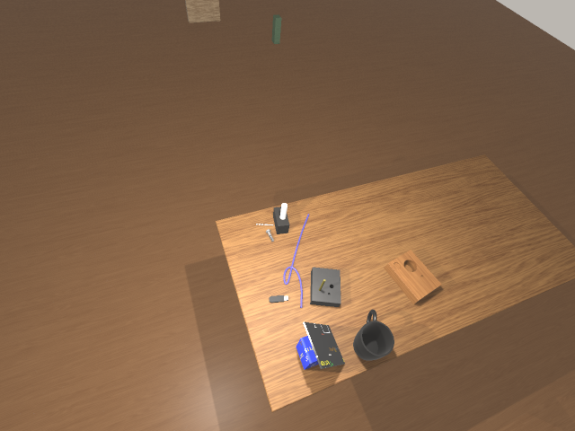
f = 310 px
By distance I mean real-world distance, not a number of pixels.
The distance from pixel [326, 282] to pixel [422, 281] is 27.7 centimetres.
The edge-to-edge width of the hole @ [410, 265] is 3.9 centimetres.
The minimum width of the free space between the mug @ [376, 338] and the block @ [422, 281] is 13.9 centimetres.
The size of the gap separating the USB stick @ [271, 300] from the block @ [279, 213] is 19.7 centimetres.
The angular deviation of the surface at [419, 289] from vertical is 90°.
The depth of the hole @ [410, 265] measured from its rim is 3.1 centimetres.
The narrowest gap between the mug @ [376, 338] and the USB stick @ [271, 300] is 19.4 centimetres.
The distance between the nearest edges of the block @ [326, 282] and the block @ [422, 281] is 14.5 centimetres.
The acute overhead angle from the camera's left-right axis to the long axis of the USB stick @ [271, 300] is 7°.
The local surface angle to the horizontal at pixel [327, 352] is 56°.
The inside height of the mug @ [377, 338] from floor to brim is 8.5 centimetres.
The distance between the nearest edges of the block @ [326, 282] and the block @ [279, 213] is 14.2 centimetres.
